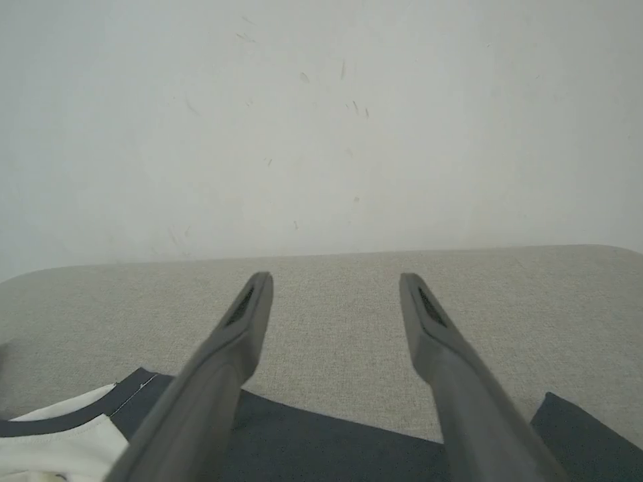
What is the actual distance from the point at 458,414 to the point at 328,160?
1.815 feet

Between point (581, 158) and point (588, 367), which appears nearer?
point (588, 367)

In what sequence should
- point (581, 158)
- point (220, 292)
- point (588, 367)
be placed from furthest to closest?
point (581, 158), point (220, 292), point (588, 367)

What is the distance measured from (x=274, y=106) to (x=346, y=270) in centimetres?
30.1

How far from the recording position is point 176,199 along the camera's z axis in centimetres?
66.0

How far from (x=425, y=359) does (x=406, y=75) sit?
524mm

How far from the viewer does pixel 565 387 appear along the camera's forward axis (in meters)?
0.256

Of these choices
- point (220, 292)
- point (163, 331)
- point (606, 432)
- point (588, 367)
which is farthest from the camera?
point (220, 292)

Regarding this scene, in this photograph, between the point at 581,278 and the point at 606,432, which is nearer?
the point at 606,432

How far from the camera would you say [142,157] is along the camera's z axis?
624 millimetres

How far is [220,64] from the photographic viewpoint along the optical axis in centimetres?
53.0

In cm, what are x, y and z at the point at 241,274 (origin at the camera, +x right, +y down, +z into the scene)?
(-11.5, 4.8, 48.2)

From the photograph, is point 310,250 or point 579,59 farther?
point 310,250

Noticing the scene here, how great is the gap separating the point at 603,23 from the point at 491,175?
262 mm

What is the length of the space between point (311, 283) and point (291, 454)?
223mm

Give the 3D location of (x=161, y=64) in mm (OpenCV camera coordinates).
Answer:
(-260, -286, 540)

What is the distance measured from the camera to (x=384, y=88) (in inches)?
20.45

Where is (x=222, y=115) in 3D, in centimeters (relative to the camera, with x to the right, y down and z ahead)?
(-17.0, -21.4, 57.0)

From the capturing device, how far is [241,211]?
0.658 meters

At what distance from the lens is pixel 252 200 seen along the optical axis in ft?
2.111

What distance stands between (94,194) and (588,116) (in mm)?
911

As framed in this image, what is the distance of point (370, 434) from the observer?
23.9 cm

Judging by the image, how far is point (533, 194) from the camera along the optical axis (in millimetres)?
577
